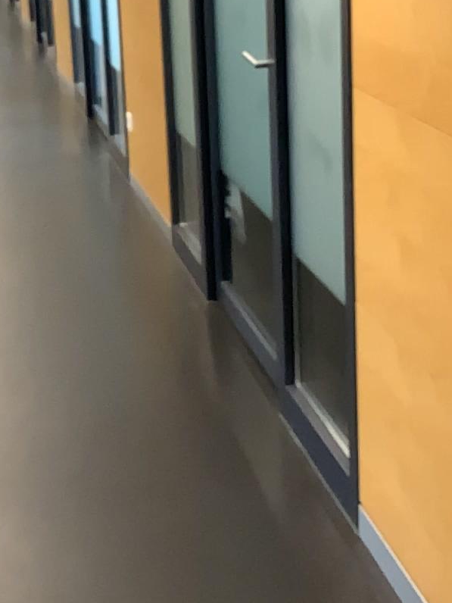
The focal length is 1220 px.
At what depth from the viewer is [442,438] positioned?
7.73ft

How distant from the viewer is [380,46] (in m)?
2.29

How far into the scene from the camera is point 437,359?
7.63 ft

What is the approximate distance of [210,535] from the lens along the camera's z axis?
2.99 m

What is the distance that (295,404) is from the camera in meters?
3.62

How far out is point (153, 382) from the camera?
3803mm

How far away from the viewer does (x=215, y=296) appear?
446 centimetres

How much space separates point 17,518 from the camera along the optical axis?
3.07m
